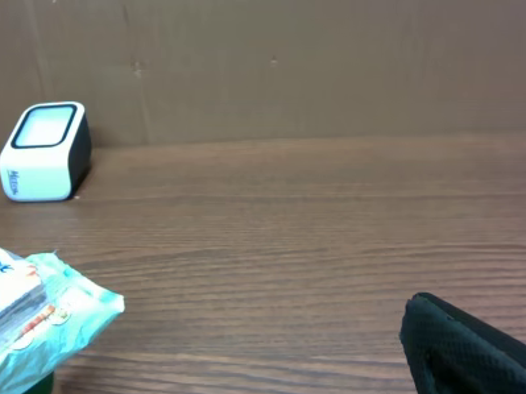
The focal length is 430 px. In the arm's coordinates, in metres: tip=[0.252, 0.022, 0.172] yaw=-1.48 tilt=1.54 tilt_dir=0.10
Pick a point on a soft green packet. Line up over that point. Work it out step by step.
Soft green packet: at (62, 334)
Where the gripper would land: below the picture
Offset right in the picture ≈ -0.072 m
Offset up in the picture ≈ 0.069 m
Picture right, in the arm's axes = (cos(yaw), sin(yaw)) = (cos(-1.48), sin(-1.48)) = (0.091, -0.996)
Picture up, in the arm's axes = (-sin(yaw), cos(yaw)) = (0.996, 0.091)
Move = offset right * picture right + offset up * picture up = -0.072 * (0.091, -0.996) + 0.069 * (0.996, 0.091) = (0.062, 0.078) m
Target = tip + move = (0.252, 0.022) + (0.062, 0.078) = (0.314, 0.100) m
Distance to move = sqrt(0.062^2 + 0.078^2) = 0.100 m
Lined up to begin with (within 0.02 m)? 0.100 >= 0.02, so no
